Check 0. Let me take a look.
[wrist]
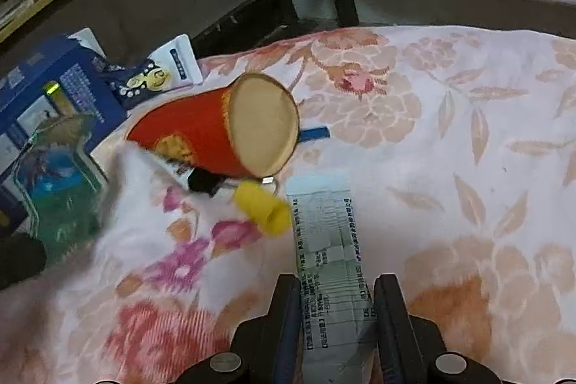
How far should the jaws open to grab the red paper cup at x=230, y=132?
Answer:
1.6 inches.
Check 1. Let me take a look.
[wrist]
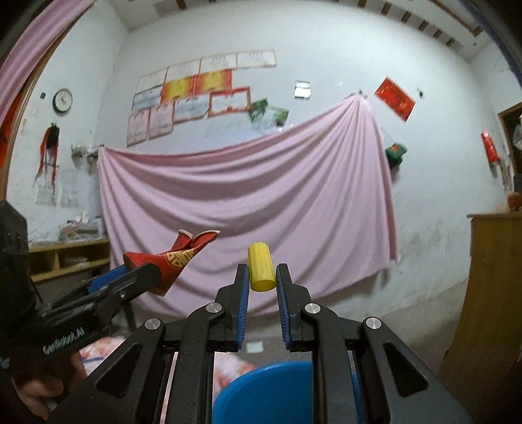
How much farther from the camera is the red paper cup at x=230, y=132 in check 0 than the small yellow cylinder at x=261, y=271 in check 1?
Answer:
2.6 inches.
